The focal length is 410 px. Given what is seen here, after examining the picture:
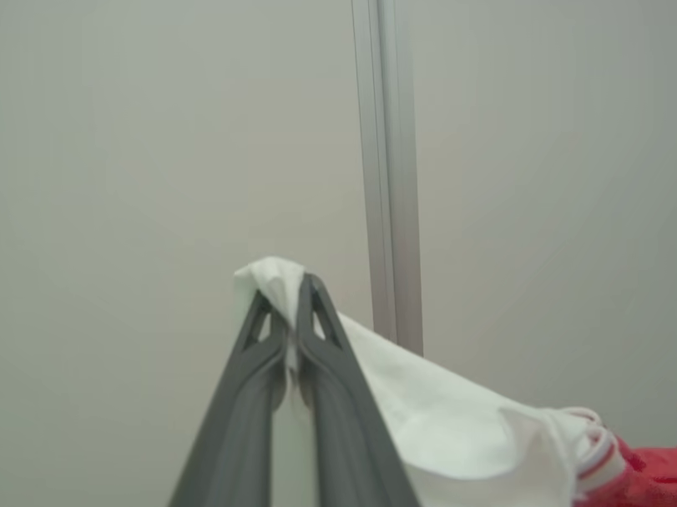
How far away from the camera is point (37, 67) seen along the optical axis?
338mm

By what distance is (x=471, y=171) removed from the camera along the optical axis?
0.501m

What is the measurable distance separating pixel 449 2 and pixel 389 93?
12.7 centimetres

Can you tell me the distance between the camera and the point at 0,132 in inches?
13.07

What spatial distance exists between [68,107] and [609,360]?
28.59 inches

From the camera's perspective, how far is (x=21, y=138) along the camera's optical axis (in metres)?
0.338

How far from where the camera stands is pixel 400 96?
466 millimetres

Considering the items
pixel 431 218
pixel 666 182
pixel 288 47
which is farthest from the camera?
pixel 666 182

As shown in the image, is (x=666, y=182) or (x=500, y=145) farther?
(x=666, y=182)

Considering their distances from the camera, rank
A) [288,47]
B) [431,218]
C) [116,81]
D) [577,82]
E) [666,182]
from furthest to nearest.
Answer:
[666,182] → [577,82] → [431,218] → [288,47] → [116,81]

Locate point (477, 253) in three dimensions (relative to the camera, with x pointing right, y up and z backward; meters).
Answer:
(0.168, 0.000, -0.513)

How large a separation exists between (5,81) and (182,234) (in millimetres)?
204

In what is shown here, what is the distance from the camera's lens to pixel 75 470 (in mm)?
375

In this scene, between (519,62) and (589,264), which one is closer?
(519,62)

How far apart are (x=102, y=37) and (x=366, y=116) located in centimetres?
27.0

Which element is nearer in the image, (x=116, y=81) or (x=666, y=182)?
(x=116, y=81)

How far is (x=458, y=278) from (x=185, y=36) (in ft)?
1.307

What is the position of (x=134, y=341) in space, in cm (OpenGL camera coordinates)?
(-20.2, -8.8, -38.6)

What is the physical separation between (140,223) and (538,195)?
0.468 m

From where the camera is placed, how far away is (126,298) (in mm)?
380

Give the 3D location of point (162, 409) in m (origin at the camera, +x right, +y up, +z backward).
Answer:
(-0.180, -0.161, -0.398)

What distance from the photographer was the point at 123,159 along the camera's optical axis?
1.212 feet

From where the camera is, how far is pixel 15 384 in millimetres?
352
